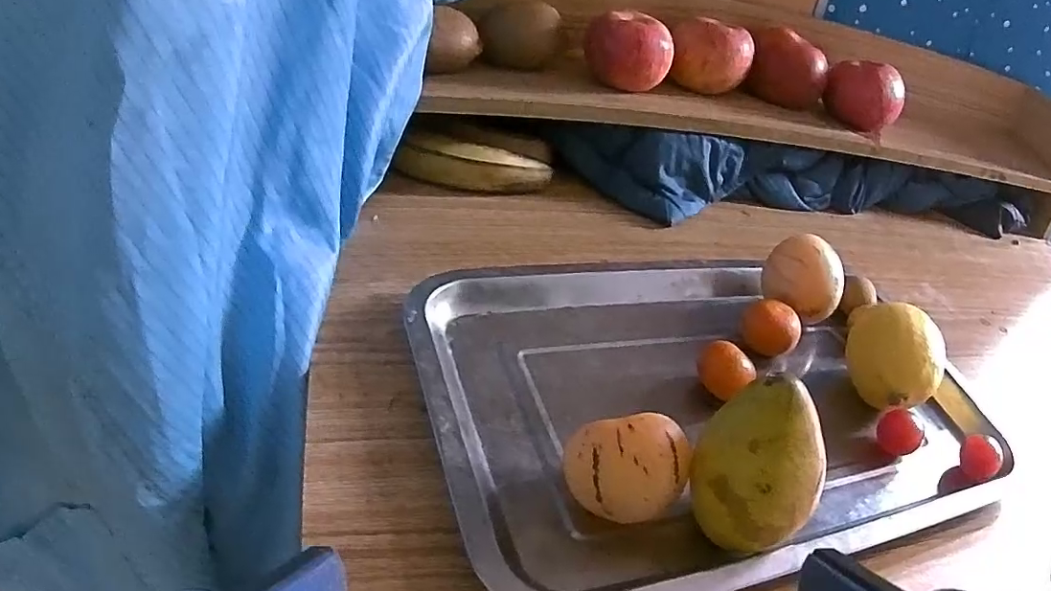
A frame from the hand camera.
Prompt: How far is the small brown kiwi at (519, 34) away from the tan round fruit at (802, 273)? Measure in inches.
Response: 10

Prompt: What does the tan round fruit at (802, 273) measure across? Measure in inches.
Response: 2

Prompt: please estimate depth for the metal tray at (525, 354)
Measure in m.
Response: 0.34

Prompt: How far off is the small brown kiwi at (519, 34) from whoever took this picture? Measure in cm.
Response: 44

